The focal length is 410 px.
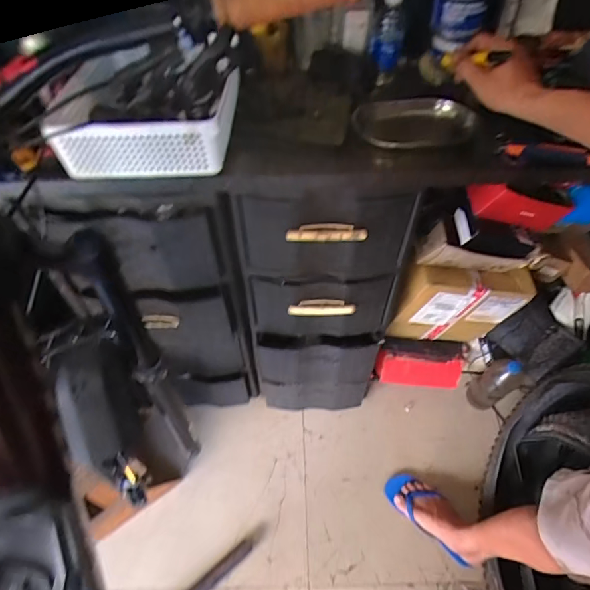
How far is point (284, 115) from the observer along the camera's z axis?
769 millimetres

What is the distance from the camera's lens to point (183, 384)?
1.136m

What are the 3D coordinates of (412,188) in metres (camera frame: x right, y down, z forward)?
(0.188, -0.171, 0.660)

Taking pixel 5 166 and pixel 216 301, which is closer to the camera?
pixel 5 166

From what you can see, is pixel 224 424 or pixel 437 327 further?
pixel 224 424

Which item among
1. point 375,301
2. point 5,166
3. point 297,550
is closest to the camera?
point 5,166

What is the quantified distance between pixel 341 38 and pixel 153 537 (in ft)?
4.099

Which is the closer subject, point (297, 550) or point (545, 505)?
point (545, 505)

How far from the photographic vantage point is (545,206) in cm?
84.3

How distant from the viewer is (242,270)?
2.710ft

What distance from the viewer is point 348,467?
118.9 cm

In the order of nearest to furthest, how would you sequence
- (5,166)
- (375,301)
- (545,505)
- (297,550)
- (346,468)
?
(5,166), (545,505), (375,301), (297,550), (346,468)

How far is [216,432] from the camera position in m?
1.252

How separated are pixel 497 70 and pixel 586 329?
0.798m

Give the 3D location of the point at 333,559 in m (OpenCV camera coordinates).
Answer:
(0.097, 0.674, 1.052)

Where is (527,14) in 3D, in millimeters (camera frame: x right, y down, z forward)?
(438, -527, 775)

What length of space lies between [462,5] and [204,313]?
0.758 metres

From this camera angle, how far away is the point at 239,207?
70.4 centimetres

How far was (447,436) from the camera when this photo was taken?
1246 mm

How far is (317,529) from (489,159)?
975mm

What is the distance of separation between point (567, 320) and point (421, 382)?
0.421 meters

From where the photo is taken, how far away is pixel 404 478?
3.773 ft

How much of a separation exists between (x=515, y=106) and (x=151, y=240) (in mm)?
576
